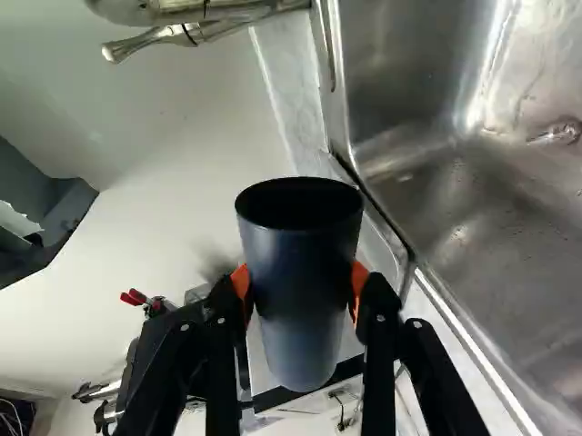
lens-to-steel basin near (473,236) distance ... 26.5 centimeters
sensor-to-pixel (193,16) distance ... 21.3 centimeters
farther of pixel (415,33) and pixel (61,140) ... Pixel (61,140)
